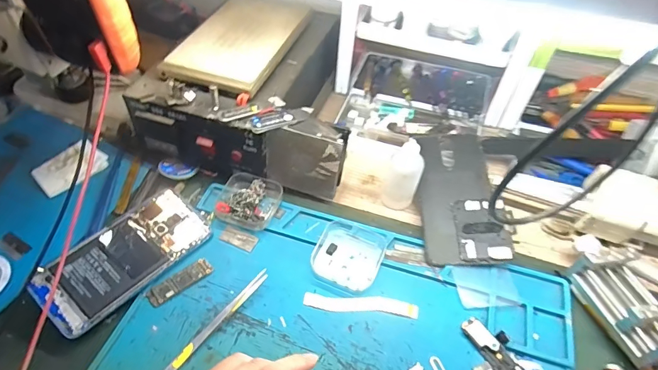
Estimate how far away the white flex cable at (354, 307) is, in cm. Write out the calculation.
Opposite edges: (303, 299), (418, 309)
Actual span across the view ≈ 10.7 cm
Span in pixels = sqrt((418 - 303)^2 + (309 - 299)^2) = 115 px
Focal length ≈ 400 px
Depth = focal length * actual span / span in pixels = 400 * 10.7 / 115 = 37.2 cm
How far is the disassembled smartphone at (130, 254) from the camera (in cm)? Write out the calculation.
Opposite edges: (48, 318), (197, 211)
Actual span across the view ≈ 17.8 cm
Span in pixels = sqrt((197 - 48)^2 + (318 - 211)^2) = 183 px
Depth = focal length * actual span / span in pixels = 400 * 17.8 / 183 = 38.9 cm
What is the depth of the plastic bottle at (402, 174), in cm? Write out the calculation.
Opposite edges: (415, 140), (390, 208)
Actual span across the view ≈ 7.7 cm
Span in pixels = sqrt((415 - 390)^2 + (208 - 140)^2) = 72 px
Depth = focal length * actual span / span in pixels = 400 * 7.7 / 72 = 42.8 cm
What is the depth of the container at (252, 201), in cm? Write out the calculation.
Opposite edges: (221, 191), (276, 210)
Actual span across the view ≈ 6.4 cm
Span in pixels = sqrt((276 - 221)^2 + (210 - 191)^2) = 58 px
Depth = focal length * actual span / span in pixels = 400 * 6.4 / 58 = 44.1 cm
